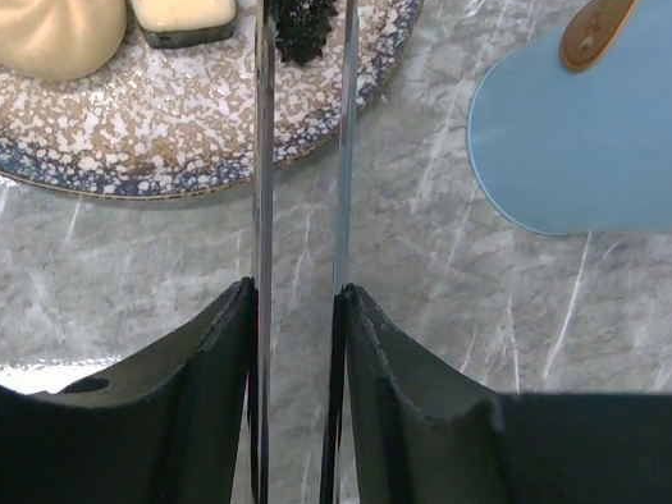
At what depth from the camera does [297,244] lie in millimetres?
243

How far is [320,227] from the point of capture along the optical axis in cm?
24.6

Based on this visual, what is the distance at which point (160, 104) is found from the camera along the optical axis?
0.216 metres

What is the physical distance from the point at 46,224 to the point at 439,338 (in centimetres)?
19.6

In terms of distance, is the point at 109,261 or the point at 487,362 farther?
the point at 487,362

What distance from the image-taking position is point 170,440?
70mm

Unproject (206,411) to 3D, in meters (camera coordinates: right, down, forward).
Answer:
(-0.023, 0.029, 0.090)

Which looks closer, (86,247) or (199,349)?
(199,349)

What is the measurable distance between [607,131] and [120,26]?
191mm

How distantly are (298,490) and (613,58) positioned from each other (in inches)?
8.98

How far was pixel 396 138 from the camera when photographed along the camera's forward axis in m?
0.255

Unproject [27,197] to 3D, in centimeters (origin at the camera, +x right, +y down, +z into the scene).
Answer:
(-13.4, -2.4, 21.2)

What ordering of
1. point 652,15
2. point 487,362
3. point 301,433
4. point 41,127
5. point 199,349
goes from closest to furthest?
point 199,349, point 652,15, point 41,127, point 301,433, point 487,362

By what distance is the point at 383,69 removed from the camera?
9.01 inches

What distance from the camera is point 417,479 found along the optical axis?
0.187ft

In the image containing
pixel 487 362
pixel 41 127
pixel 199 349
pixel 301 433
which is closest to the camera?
pixel 199 349

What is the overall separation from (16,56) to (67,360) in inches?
5.00

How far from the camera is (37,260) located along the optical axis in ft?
0.700

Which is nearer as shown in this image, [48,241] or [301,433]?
[48,241]

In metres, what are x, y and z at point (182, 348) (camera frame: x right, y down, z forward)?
(-0.029, 0.018, 0.093)

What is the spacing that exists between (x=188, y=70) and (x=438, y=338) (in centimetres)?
17.9

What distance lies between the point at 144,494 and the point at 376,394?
1.36 inches

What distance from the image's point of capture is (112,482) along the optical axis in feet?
0.185
